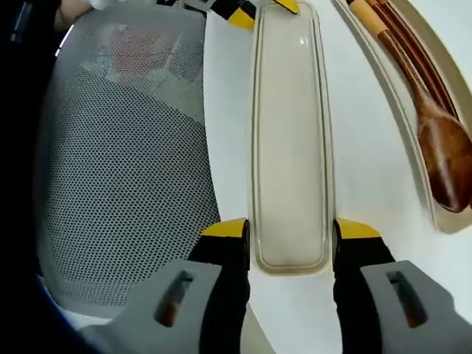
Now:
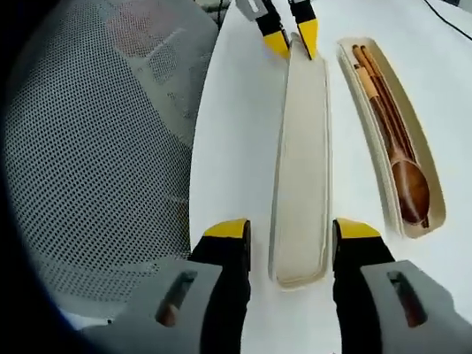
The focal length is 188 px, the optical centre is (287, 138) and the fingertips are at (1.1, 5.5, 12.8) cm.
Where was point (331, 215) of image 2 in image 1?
[333, 207]
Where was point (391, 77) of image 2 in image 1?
[399, 0]
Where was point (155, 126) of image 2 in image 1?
[180, 131]
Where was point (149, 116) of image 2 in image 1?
[173, 124]
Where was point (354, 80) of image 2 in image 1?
[352, 17]
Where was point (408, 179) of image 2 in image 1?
[445, 143]
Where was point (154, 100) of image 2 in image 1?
[181, 104]
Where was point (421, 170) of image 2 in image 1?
[464, 129]
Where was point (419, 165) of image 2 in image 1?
[461, 121]
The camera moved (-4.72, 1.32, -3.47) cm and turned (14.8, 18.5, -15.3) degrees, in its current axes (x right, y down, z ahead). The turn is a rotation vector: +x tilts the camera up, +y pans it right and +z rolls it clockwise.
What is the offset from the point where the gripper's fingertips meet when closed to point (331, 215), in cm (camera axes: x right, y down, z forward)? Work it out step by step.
In image 1: (333, 207)
Lens distortion: small
Without the rotation = (333, 207) rotated by (-14.8, -18.5, 15.3) degrees = (244, 271)
Parallax in x = 244 − 331 = -87 px
Pixels from centre = 244 − 287 = -43 px
Depth = (focal length × move right − pixels from centre × move ahead) ÷ parallax = (188 × (-4.72) − (-43) × (-3.47)) ÷ (-87) = (-887.36 − 149.21) ÷ (-87) = -1036.57 ÷ (-87) = 11.9 cm
Right of the camera ≈ 3.1 cm
Down from the camera ≈ 5.4 cm
Offset = (right, down, depth) − fingertips = (3.1, 5.4, 11.9) − (1.1, 5.5, 12.8) = (2.0, -0.1, -0.9) cm
Between the fingers? yes
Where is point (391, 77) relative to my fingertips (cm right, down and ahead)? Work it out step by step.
In image 1: (399, 0)
Lens distortion: too large to triangulate
Depth by eye ≈ 18.3 cm
Right of the camera ≈ 11.9 cm
Down from the camera ≈ -7.0 cm
Offset = (right, down, depth) − fingertips = (11.9, -7.0, 18.3) − (1.1, 5.5, 12.8) = (10.8, -12.5, 5.5) cm
Between the fingers? no
